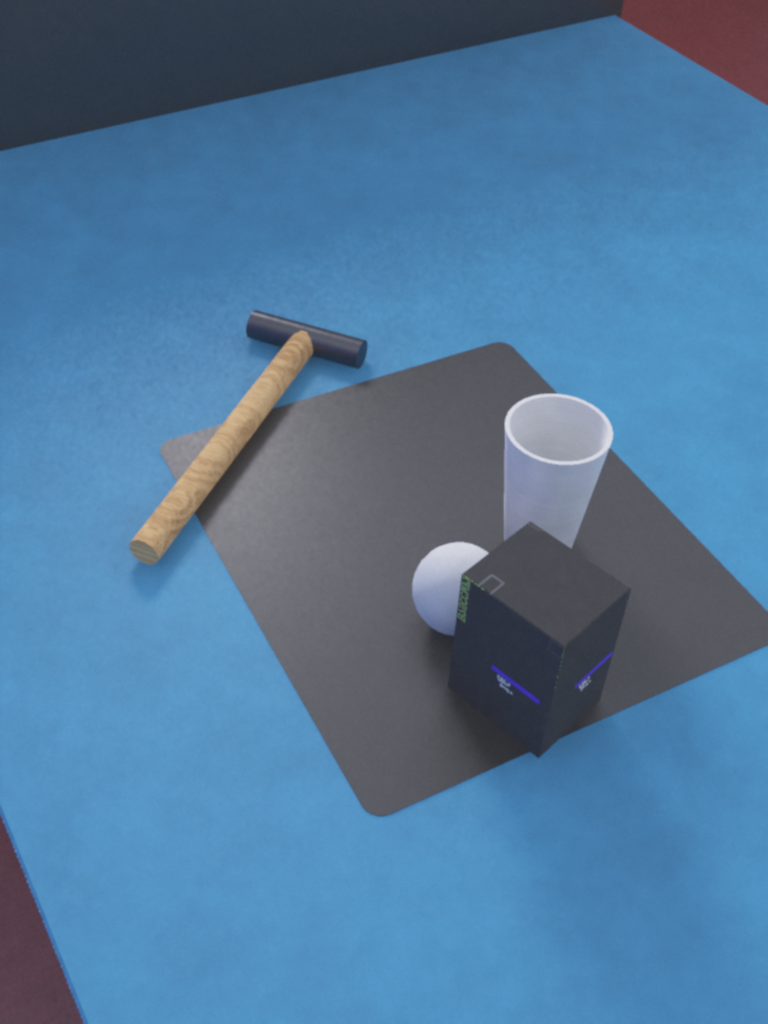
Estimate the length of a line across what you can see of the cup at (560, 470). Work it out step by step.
Real size: about 6.6 cm
Edge pixels: (505, 464), (598, 474)
Size in pixels = sqrt((598 - 505)^2 + (474 - 464)^2) = 94 px
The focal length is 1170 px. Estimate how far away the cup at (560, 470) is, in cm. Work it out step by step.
Depth = focal length * real size / size in pixels = 1170 * 6.6 / 94 = 82.1 cm
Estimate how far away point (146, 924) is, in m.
0.69
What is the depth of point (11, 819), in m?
0.73
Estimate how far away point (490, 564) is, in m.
0.74
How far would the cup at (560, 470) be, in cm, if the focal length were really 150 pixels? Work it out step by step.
Depth = focal length * real size / size in pixels = 150 * 6.6 / 94 = 10.5 cm
